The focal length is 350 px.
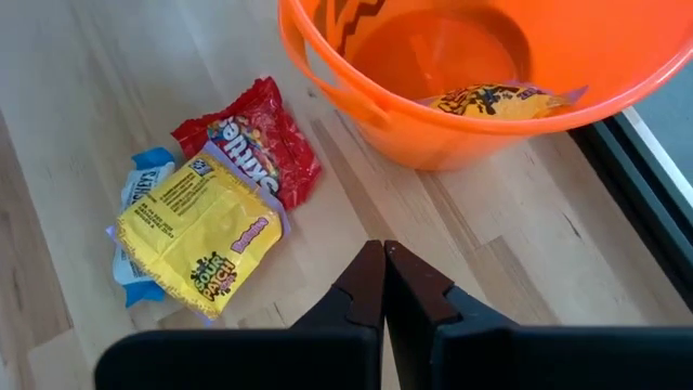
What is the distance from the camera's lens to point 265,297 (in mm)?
205

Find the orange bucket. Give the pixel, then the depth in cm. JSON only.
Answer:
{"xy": [456, 65], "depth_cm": 22.5}

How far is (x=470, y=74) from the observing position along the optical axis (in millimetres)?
223

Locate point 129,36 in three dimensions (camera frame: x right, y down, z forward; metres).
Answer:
(-0.154, -0.109, 0.240)

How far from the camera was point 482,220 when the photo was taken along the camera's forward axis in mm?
209

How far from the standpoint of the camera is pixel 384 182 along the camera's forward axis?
0.21m

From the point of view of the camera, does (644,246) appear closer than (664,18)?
No

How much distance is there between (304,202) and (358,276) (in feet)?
0.46

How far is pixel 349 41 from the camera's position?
0.697 feet

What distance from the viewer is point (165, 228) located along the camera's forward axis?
189 millimetres

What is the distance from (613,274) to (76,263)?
318mm

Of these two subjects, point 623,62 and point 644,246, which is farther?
point 644,246

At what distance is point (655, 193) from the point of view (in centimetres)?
19.2

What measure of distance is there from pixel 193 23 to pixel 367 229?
18.5cm

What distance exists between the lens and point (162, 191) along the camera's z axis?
0.20m

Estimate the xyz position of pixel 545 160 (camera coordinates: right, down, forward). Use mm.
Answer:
(117, -21, 214)

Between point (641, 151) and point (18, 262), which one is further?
point (18, 262)

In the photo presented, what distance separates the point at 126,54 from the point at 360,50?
160 millimetres
